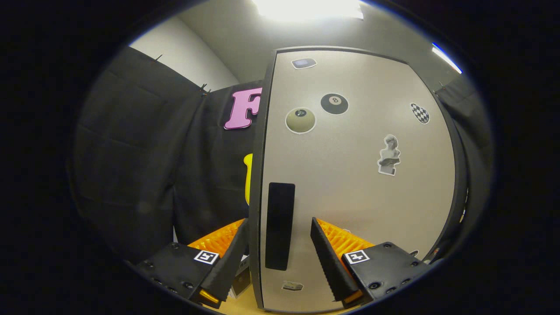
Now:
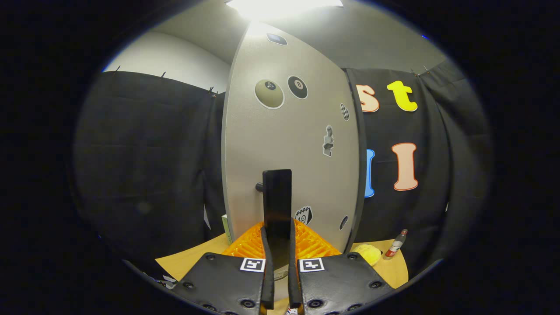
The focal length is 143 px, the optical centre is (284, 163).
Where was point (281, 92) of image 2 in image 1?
moved
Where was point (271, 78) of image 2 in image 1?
moved
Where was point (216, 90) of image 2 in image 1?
[209, 88]
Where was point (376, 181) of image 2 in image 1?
hidden
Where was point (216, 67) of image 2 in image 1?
[213, 68]
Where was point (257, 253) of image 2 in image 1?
on the gripper
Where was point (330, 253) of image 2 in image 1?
on the gripper
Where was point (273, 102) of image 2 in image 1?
moved
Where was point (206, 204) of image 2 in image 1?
[175, 227]
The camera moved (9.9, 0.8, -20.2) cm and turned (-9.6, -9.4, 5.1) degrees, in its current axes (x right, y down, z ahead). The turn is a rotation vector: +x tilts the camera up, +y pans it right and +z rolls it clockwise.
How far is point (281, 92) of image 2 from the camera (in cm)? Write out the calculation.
In image 1: it moved, so can't triangulate
Estimated depth ~ 16.4 cm
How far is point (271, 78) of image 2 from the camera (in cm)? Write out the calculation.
In image 1: it moved, so can't triangulate
Estimated depth ~ 15.3 cm
